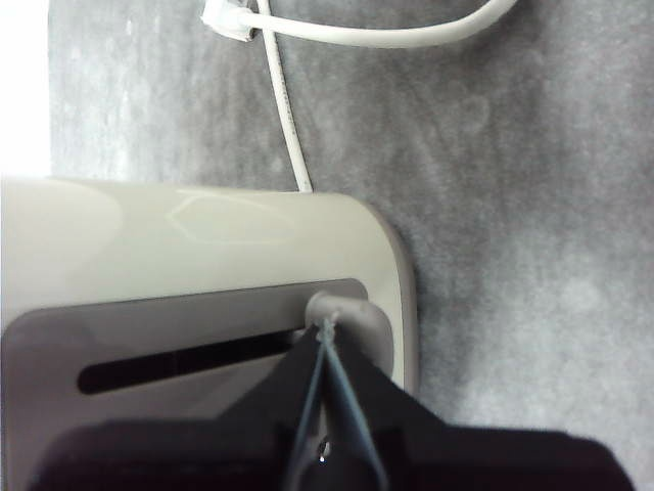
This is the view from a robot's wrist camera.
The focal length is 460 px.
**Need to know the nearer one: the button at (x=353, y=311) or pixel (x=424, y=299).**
button at (x=353, y=311)

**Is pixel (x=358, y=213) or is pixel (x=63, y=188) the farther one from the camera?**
pixel (x=358, y=213)

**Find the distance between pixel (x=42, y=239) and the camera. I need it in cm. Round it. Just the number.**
11

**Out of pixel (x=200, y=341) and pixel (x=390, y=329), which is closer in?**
pixel (x=200, y=341)

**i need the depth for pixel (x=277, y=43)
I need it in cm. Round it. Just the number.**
26

